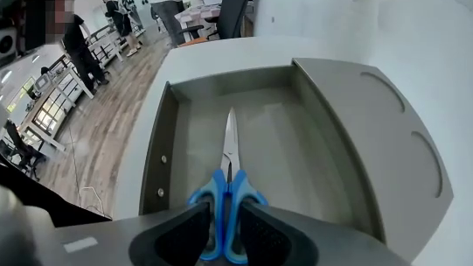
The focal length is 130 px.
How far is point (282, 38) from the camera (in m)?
0.321
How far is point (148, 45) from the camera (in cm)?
301.4
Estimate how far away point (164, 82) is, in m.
0.226
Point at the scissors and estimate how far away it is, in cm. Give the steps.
Location: (222, 184)
Edges: (209, 181), (266, 200)
Size in pixels = √((266 − 209)² + (200 − 181)²) = 60 px
Actual size ≈ 5.4 cm
Depth = focal length × actual size / size in pixels = 130 × 5.4 / 60 = 11.7 cm
